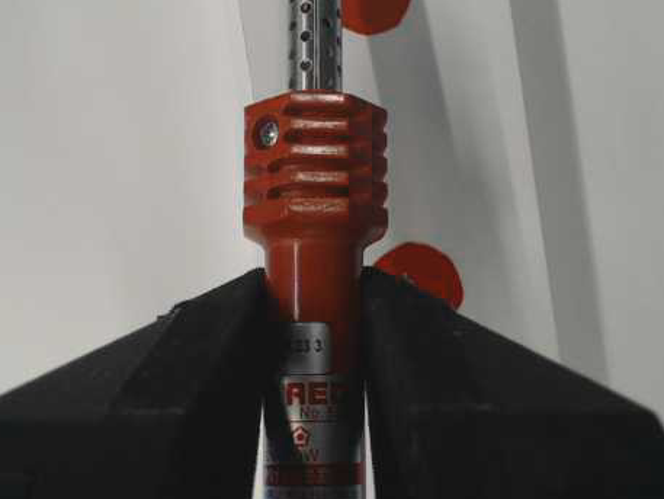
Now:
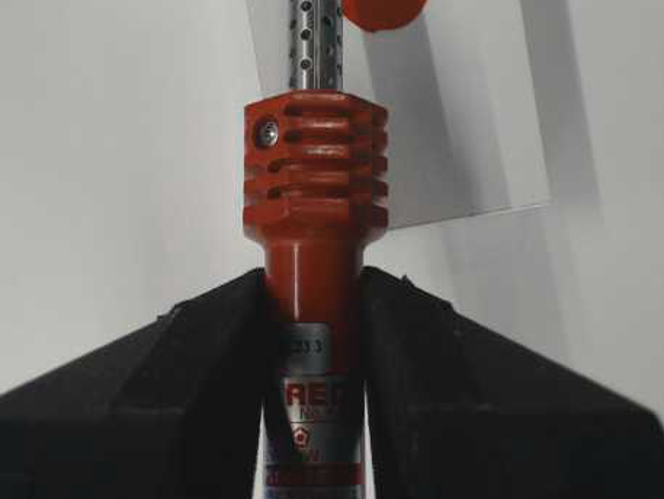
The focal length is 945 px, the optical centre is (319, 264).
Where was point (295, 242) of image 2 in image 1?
moved
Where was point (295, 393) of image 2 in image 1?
moved
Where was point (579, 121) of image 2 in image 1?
hidden
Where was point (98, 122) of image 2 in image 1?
hidden
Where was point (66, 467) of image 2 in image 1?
on the gripper
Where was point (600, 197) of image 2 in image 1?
hidden
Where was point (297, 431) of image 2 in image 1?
moved
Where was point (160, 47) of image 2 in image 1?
hidden
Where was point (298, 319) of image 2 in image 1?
moved
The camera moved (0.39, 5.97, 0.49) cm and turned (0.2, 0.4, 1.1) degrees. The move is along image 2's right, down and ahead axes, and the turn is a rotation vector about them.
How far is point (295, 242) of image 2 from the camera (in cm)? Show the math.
Match in image 1: it moved, so can't triangulate
Depth by eye ≈ 15.2 cm
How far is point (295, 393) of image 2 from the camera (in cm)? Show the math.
Match in image 1: it moved, so can't triangulate
Depth by eye ≈ 14.7 cm
